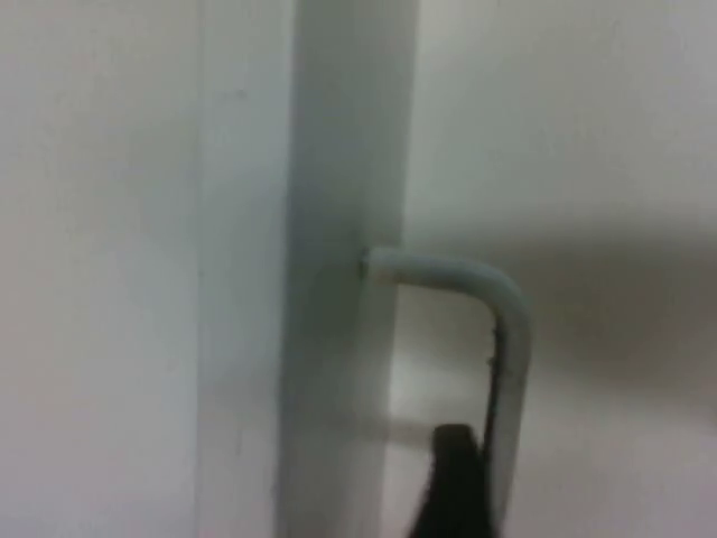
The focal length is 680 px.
Is the spot at pixel x=176, y=164 more than 40 centimeters from where the picture was taken? Answer yes or no.
=> No
Identify whichever of the spot at pixel x=437, y=359 and the spot at pixel x=113, y=224 lies farther from the camera.
=> The spot at pixel x=113, y=224 is further.
please estimate depth for the spot at pixel x=527, y=42
Round it.
=> About 14 centimeters from the camera.
From the spot at pixel x=611, y=253, how far is the spot at pixel x=176, y=164? Round it.
=> Roughly 10 centimeters.
